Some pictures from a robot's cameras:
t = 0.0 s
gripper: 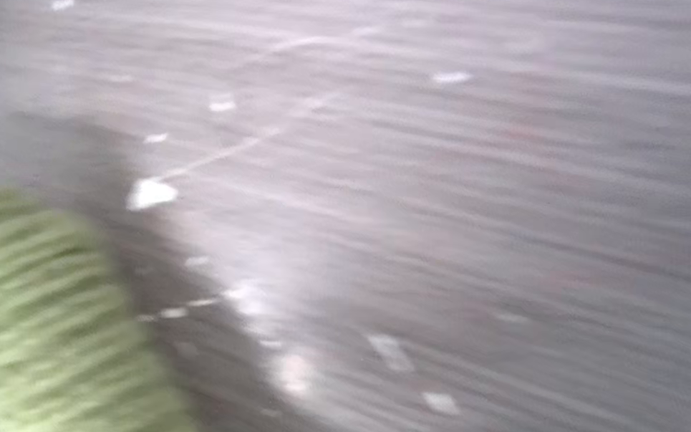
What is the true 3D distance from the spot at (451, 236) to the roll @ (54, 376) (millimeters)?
84
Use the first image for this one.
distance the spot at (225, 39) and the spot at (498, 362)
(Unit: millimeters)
82
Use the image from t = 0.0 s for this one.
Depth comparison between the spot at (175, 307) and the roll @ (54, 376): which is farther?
spot at (175, 307)
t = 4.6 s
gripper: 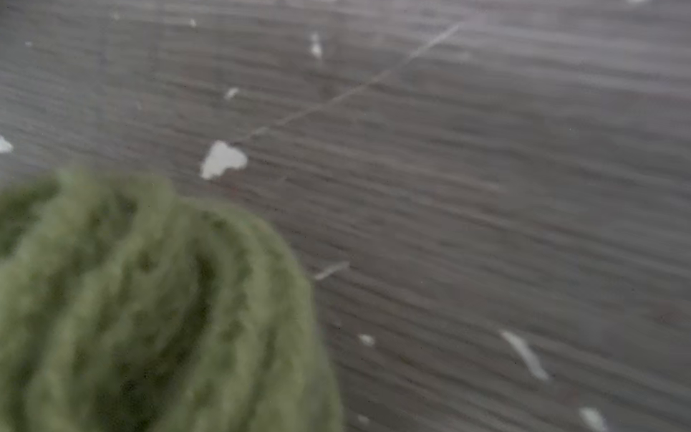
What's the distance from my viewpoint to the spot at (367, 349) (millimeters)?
96
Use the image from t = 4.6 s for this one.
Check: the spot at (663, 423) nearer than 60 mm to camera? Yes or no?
No.
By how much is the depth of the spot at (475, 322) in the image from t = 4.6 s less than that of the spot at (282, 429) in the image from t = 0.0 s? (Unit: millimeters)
23
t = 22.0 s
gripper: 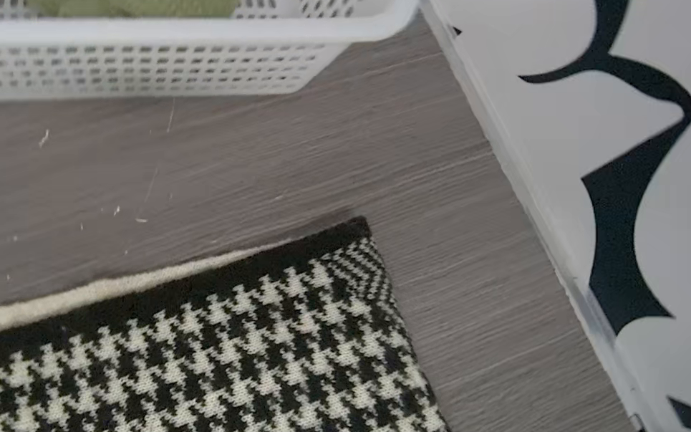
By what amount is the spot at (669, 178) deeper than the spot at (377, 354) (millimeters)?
66
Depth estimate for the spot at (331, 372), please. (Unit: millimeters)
308
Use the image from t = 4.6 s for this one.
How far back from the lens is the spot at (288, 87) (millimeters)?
94
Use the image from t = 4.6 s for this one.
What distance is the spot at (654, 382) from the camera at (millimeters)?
84
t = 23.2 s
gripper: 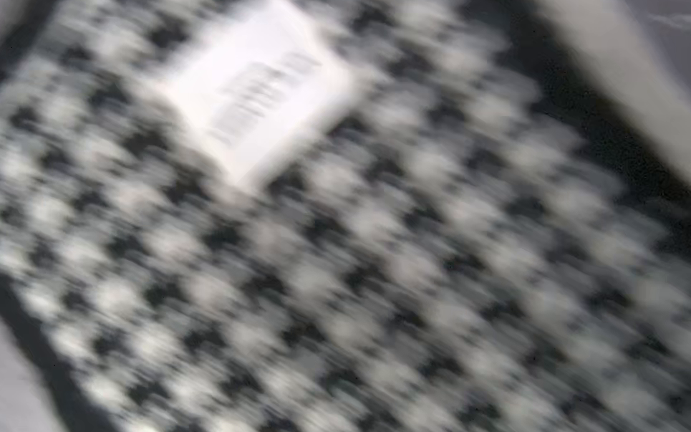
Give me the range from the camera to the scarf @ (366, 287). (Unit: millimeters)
168
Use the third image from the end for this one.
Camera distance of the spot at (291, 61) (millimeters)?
93
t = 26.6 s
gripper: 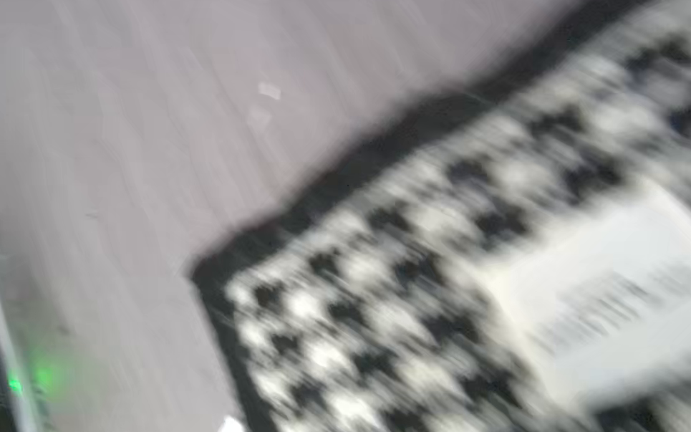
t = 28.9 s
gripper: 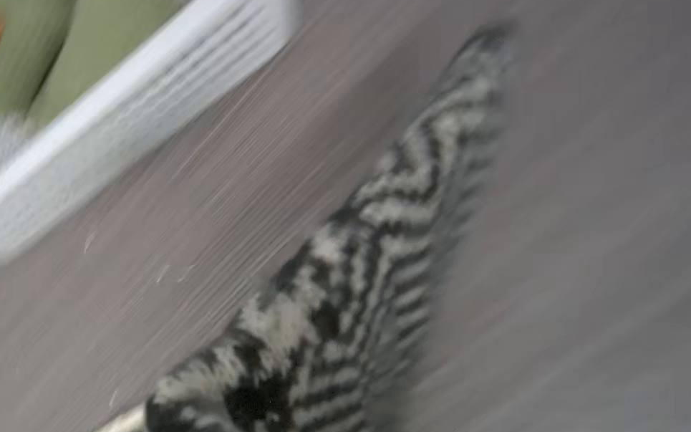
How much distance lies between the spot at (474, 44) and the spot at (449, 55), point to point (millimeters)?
12
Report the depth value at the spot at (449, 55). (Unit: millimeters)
286
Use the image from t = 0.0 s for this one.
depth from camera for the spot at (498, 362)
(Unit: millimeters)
101
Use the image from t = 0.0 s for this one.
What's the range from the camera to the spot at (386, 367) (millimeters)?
106
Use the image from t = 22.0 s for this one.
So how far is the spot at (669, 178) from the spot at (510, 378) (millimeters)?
161
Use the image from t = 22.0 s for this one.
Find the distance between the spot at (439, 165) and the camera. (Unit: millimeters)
395
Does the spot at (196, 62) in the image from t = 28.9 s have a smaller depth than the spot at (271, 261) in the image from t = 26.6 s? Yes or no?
No.
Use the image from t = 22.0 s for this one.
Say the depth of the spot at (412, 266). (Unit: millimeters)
357
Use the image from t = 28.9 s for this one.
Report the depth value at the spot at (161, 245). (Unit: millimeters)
308
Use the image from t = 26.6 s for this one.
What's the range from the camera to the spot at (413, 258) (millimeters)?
177
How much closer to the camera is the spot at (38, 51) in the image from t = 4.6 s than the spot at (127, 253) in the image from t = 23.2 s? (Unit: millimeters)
46
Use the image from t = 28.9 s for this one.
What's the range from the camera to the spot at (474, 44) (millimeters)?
284
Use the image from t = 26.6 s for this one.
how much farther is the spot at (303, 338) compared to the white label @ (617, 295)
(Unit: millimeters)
25
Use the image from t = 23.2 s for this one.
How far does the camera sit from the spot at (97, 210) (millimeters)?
155
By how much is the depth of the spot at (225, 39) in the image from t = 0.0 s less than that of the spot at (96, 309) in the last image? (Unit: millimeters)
207
